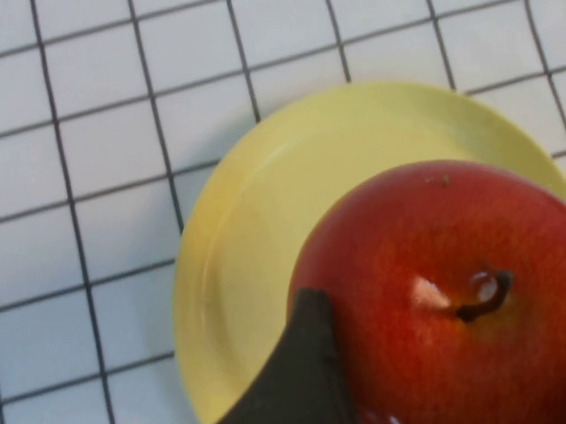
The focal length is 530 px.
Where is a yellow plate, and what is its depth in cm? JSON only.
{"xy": [286, 172], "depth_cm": 26.0}
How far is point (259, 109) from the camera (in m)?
0.27
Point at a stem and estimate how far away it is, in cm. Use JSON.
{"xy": [466, 313], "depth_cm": 9.5}
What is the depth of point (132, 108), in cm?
27.3
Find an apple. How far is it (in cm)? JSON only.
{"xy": [437, 261], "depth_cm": 9.9}
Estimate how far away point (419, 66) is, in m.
0.27
